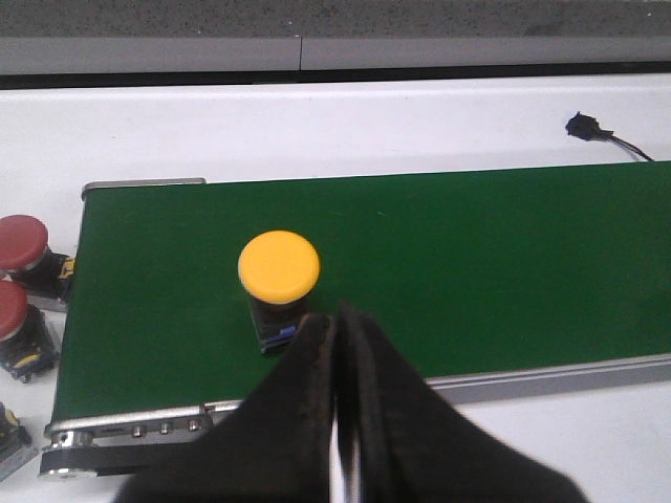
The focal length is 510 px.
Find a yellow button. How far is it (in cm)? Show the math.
Position in the image: (278, 264)
Endpoints: (238, 267), (319, 267)
Apparent span = 319 - 238 = 81 px
Real span: about 3.8 cm
Distance from the camera = focal length * real span / apparent span = 510 * 3.8 / 81 = 23.9 cm
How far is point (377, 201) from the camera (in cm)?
35.7
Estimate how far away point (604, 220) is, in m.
0.37
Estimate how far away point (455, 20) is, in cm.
46.6
